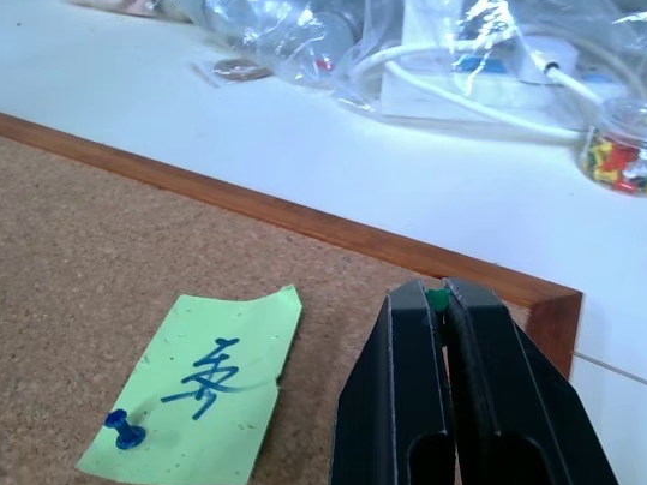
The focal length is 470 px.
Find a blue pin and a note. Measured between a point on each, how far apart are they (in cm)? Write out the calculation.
Blue pin: at (120, 431), depth ≈ 13.1 cm
Note: at (201, 389), depth ≈ 14.9 cm
Gap in the image plane ≈ 1.8 cm
Depth gap = 14.9 − 13.1 = 1.8 cm
Total distance = √(gap in the image plane² + depth gap²) = √(1.8² + 1.8²) = 2.5 cm
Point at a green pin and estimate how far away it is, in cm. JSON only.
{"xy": [437, 299], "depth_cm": 8.8}
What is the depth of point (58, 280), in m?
0.18
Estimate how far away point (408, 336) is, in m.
0.07
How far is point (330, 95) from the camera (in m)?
0.38
